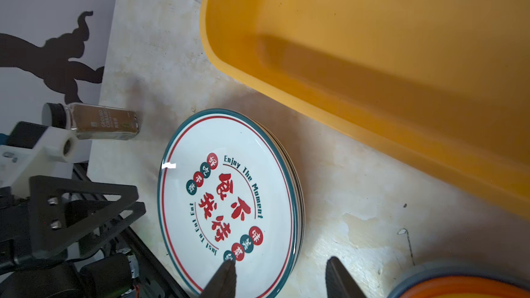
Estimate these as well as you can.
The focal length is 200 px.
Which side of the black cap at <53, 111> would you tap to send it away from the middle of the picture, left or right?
right
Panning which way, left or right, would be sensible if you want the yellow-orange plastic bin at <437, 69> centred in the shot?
right
